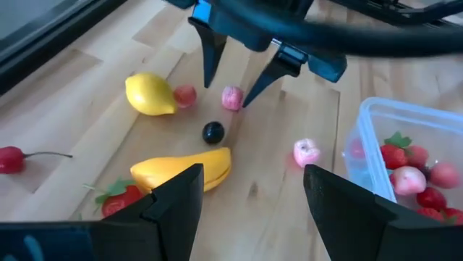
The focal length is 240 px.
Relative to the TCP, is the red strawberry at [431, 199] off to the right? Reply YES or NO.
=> YES
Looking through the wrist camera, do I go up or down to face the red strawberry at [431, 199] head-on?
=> down
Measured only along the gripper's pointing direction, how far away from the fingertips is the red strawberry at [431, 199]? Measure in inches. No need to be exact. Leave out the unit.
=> 4
